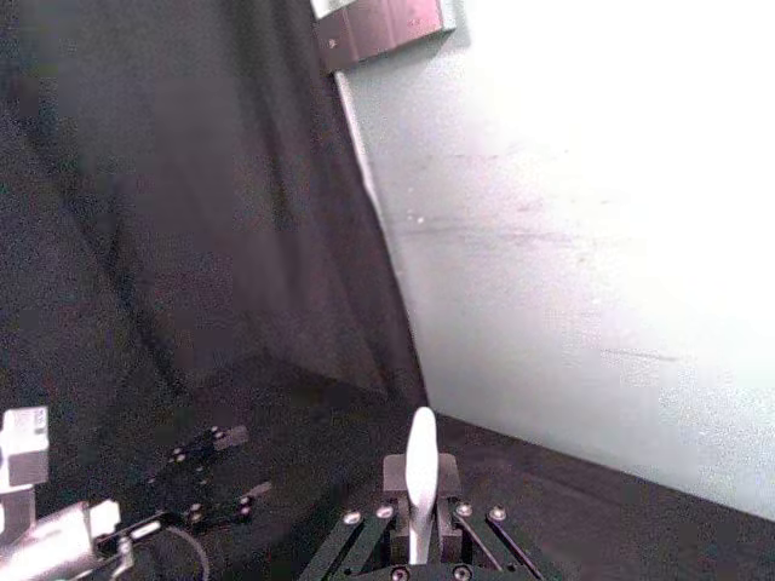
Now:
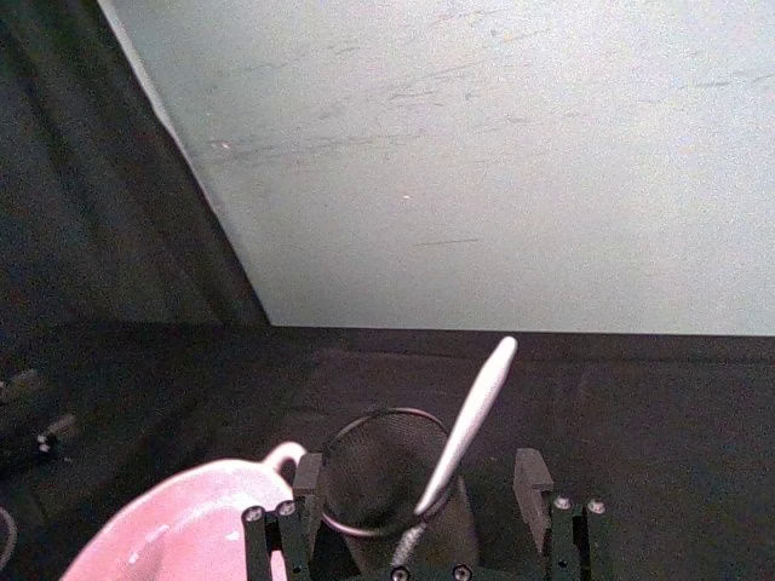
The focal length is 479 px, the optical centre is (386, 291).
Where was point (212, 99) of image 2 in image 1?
[417, 177]
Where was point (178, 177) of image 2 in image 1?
[372, 240]
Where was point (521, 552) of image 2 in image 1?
out of view
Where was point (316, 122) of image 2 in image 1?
[514, 213]
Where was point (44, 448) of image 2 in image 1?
[245, 510]
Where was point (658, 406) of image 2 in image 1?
out of view
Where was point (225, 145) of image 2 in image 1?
[421, 219]
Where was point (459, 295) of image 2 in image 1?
[635, 411]
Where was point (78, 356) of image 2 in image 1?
[262, 391]
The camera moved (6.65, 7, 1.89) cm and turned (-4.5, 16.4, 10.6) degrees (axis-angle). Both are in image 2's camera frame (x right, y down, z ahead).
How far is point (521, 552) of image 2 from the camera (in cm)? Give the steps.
Same point in image 1: out of view, so can't triangulate
Depth ≈ 32.8 cm
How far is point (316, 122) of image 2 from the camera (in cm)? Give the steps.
Same point in image 1: (514, 213)
Lens distortion: small
Without the rotation = (514, 213) rotated by (4.5, -16.4, -10.6) degrees = (356, 167)
Disparity in y = 167 - 122 = 45 px
Pixels from centre = 167 - 291 = -124 px
Depth = (focal length × move down - pixels from centre × move ahead) / disparity = (479 × 7 - (-124) × 1.89) / 45 = (3353 - (-234.36)) / 45 = 3587.36 / 45 = 79.7 cm
